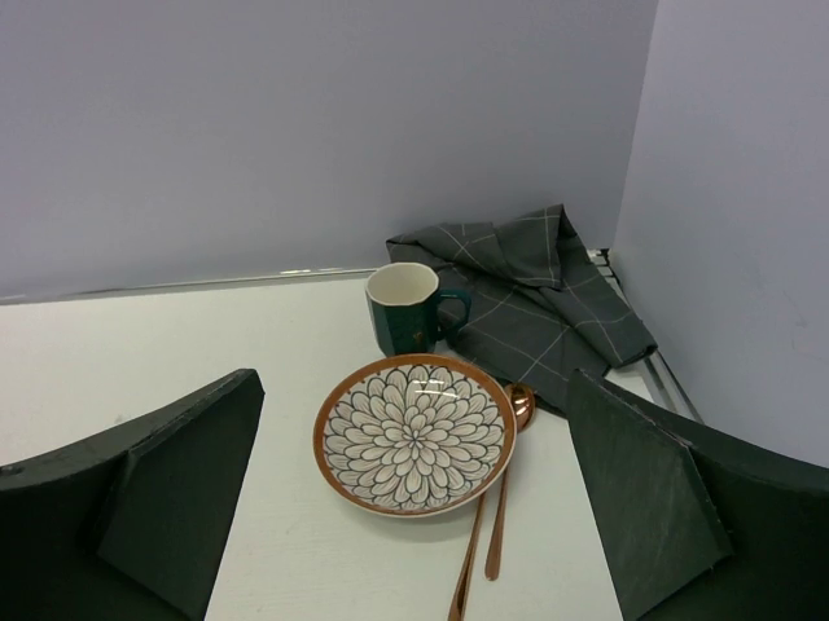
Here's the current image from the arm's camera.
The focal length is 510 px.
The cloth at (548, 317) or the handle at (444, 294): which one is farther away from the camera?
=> The cloth
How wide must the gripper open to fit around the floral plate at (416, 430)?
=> Roughly 200 millimetres
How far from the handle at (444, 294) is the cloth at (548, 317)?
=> Roughly 175 millimetres
